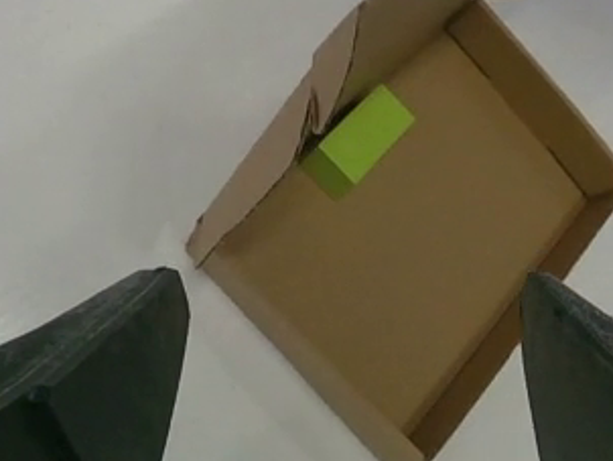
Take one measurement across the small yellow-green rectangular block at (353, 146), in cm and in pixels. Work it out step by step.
Real size ≈ 5.5 cm
Edges: (317, 183), (399, 101)
Apparent size = √((399 - 317)² + (183 - 101)²) = 116 px
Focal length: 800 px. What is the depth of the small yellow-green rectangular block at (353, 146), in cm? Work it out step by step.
Distance from the camera = focal length · real size / apparent size = 800 · 5.5 / 116 = 37.9 cm
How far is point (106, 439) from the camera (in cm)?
10.7
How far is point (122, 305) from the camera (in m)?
0.12
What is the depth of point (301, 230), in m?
0.37
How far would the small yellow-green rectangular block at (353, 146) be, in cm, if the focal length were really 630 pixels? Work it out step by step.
Distance from the camera = focal length · real size / apparent size = 630 · 5.5 / 116 = 29.9 cm
